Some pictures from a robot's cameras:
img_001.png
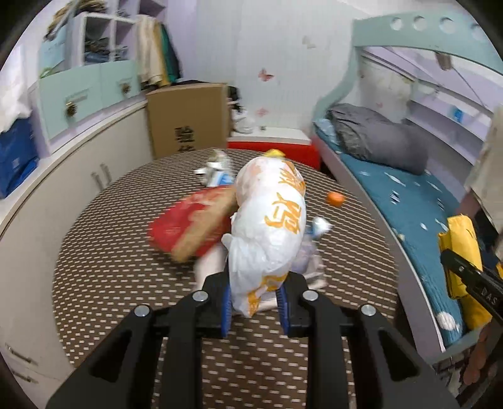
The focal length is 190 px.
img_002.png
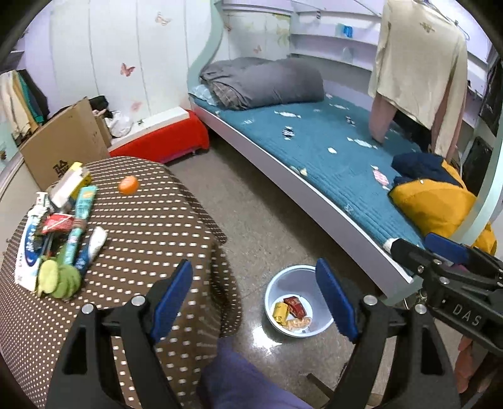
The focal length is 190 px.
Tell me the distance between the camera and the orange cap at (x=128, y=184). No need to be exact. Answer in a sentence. I'd say 9 inches.
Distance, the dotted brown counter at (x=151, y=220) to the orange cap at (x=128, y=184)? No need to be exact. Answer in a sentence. It comes to 3 inches.
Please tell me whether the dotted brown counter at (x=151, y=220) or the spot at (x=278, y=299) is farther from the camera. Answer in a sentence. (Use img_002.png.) The spot at (x=278, y=299), it's more distant.
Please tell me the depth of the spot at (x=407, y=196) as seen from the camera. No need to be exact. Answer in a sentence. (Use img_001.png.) It's about 36 inches away.
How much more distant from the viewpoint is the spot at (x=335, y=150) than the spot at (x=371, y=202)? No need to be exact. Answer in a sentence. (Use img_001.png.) That's about 17 inches.
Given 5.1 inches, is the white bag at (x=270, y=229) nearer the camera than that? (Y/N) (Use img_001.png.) Y.
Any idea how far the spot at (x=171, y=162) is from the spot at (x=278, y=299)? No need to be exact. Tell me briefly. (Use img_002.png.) About 53 inches.
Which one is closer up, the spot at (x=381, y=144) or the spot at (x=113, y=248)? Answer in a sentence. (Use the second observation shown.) The nearer one is the spot at (x=113, y=248).
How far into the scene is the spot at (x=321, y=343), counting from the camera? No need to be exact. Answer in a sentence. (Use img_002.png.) I'd estimate 25 inches.
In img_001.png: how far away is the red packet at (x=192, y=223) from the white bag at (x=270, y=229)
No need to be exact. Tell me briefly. Roughly 5 inches.
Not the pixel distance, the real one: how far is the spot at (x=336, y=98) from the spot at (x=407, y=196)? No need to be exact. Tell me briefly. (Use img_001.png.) About 44 inches apart.
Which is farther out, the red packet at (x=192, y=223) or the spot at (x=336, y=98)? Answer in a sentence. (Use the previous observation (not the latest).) That's the spot at (x=336, y=98).
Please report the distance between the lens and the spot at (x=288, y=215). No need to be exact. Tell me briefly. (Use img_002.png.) 44 inches, roughly.
